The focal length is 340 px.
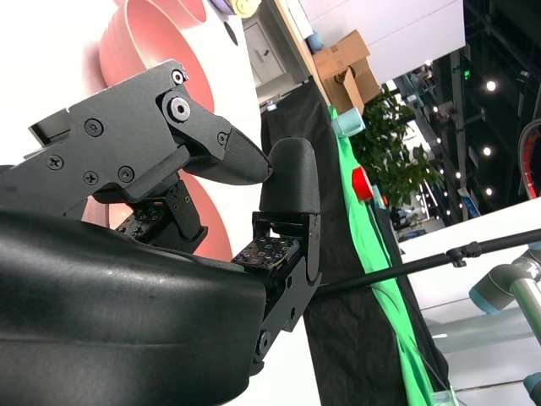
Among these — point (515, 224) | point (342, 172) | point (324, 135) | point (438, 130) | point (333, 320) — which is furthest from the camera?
point (438, 130)

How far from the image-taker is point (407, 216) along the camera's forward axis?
481.2 cm

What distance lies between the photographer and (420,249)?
1.79 meters

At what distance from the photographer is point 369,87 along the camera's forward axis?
87.92 inches

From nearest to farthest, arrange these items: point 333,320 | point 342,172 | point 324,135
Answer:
point 333,320 → point 342,172 → point 324,135

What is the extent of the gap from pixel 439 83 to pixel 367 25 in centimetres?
263.4

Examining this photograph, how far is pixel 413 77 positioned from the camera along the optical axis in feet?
14.31

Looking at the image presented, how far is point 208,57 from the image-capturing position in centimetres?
57.9

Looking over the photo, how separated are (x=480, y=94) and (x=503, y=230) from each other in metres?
3.47

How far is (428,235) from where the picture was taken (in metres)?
1.80

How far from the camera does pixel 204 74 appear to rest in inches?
14.17

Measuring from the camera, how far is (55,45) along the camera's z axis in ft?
0.84

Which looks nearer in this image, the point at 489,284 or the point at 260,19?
the point at 489,284

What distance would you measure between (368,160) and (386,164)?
9.43 inches

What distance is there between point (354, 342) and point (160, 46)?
26.53 inches

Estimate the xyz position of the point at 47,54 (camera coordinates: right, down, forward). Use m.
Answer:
(-0.168, -0.112, 0.245)

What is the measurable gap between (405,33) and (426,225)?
3.27 metres

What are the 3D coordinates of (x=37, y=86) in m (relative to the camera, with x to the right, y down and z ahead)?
(-0.162, -0.081, 0.227)

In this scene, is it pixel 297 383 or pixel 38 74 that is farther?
pixel 297 383

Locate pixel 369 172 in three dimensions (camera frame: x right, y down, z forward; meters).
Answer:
(1.126, -0.378, 3.874)

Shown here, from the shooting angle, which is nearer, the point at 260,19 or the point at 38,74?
the point at 38,74

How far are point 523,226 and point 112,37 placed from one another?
1.94 m

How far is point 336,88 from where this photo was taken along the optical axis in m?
2.10
